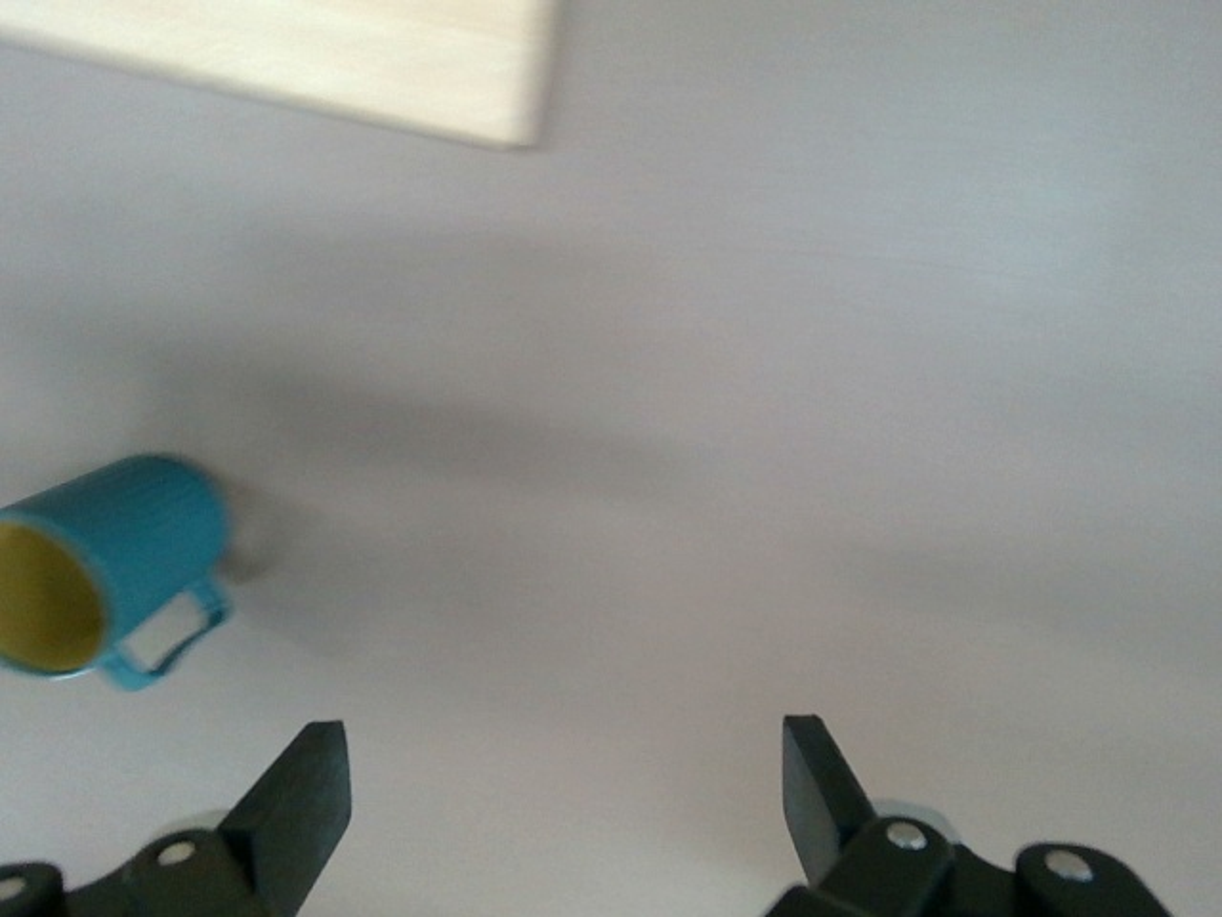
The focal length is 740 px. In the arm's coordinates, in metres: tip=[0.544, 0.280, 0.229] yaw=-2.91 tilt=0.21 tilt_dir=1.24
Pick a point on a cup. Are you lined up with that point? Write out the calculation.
Cup: pixel (100, 549)
Where the gripper would land: (639, 448)
Gap right in the picture ~ -0.235 m
Gap up in the picture ~ -0.025 m
Picture right, in the arm's axes = (cos(yaw), sin(yaw)) = (cos(-2.91), sin(-2.91)) = (-0.973, -0.230)
Picture up, in the arm's axes = (-sin(yaw), cos(yaw)) = (0.230, -0.973)
Move = gap right * picture right + gap up * picture up = -0.235 * (-0.973, -0.230) + (-0.025) * (0.230, -0.973) = (0.223, 0.078) m
New position = tip + move = (0.544, 0.280) + (0.223, 0.078) = (0.767, 0.358) m
Length of the move = sqrt(0.223**2 + 0.078**2) = 0.236 m
Lined up (within 0.02 m)? 0.236 >= 0.02, so no
